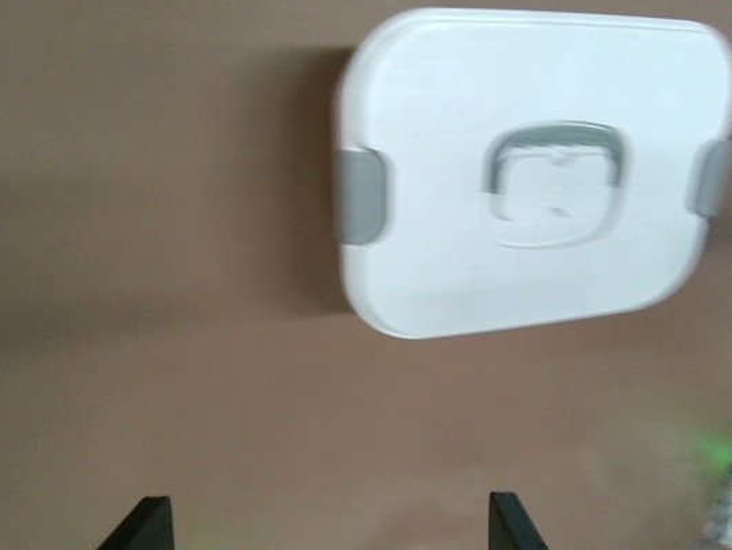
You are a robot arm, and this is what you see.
From the lens, the spot at 386,381 is about 0.618 m away.
From the lens, the spot at 287,342 is about 0.565 m away.
From the lens, the spot at 486,240 is about 0.415 m away.
From the lens, the spot at 260,189 is about 0.503 m away.
From the lens, the spot at 374,227 is about 0.380 m away.
From the lens, the spot at 648,140 is about 0.433 m away.
Seen from the camera, the spot at 644,527 lies at a depth of 0.870 m.
